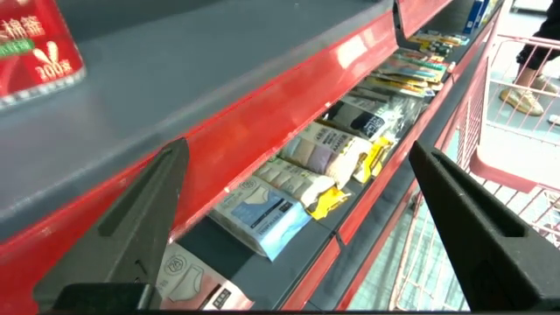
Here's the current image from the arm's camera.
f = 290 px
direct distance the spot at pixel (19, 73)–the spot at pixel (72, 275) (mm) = 138
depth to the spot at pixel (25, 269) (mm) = 111
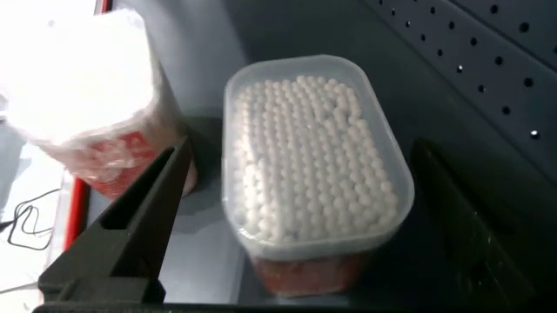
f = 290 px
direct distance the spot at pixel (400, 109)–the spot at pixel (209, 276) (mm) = 185
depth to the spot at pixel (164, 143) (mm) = 151
